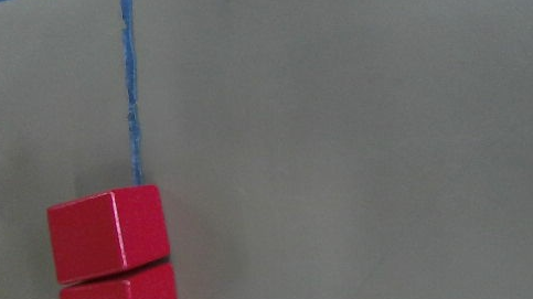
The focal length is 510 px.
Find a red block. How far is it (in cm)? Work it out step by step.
Pixel: (105, 233)
Endpoints: (99, 193), (115, 273)
Size in the image = √((115 - 99)² + (273 - 193)²) = 82 px
Physical size ≈ 4.9 cm
Distance from the camera = focal length × physical size / size in the image = 510 × 4.9 / 82 = 30.5 cm
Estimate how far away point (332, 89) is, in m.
0.339
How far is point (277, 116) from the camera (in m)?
0.346
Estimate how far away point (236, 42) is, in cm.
35.8
